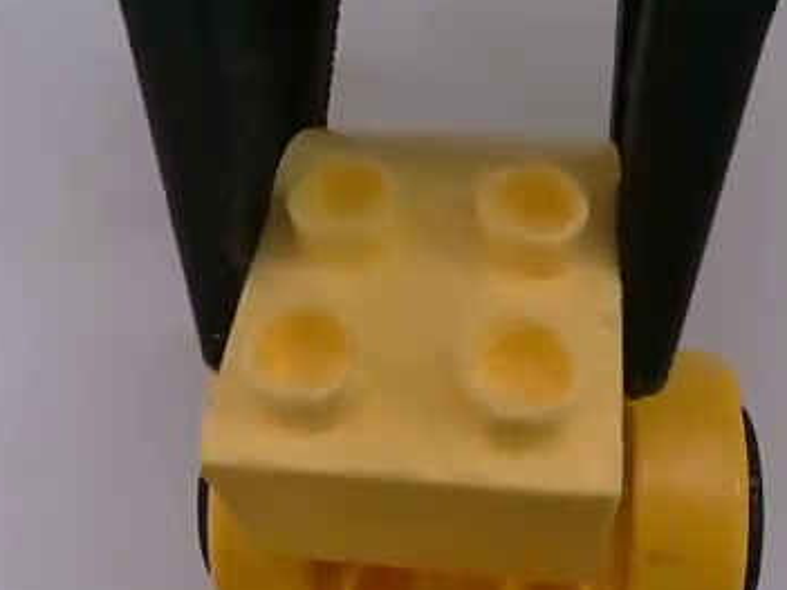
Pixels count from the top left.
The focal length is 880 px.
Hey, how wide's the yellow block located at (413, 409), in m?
0.031 metres.
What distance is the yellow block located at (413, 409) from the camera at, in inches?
2.7 inches.
